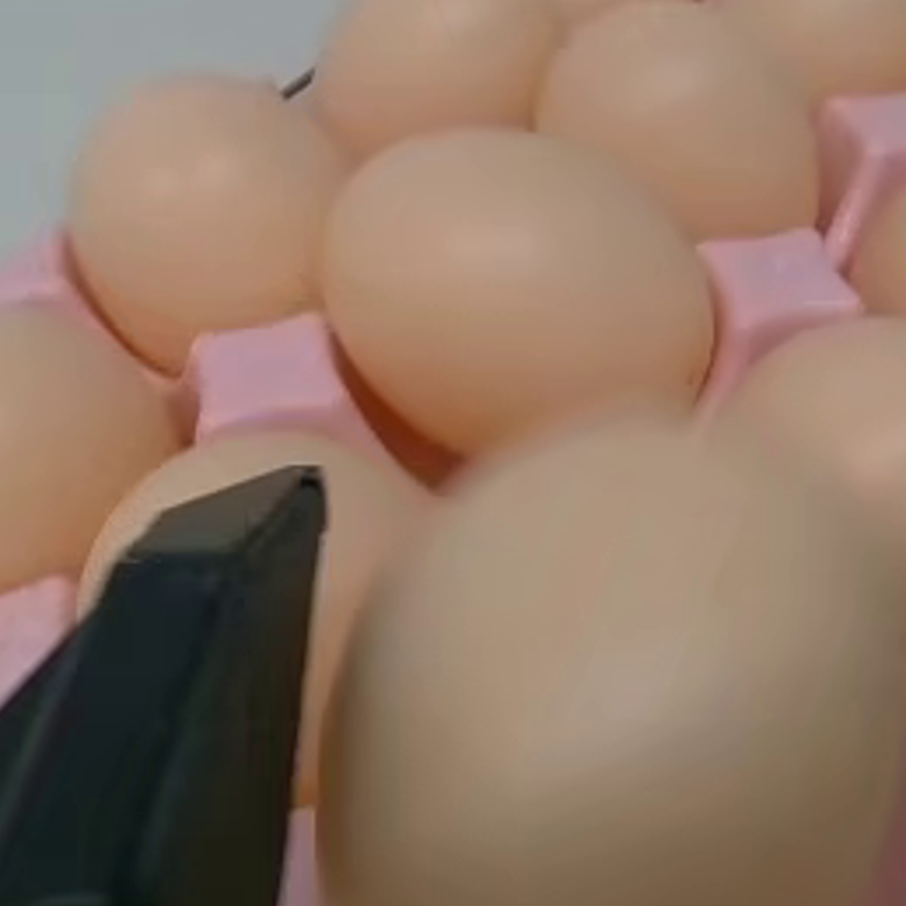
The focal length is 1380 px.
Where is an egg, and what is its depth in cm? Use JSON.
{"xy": [620, 722], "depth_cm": 8.3}
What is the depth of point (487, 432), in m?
0.16
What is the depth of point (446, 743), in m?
0.09
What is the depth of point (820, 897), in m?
0.09
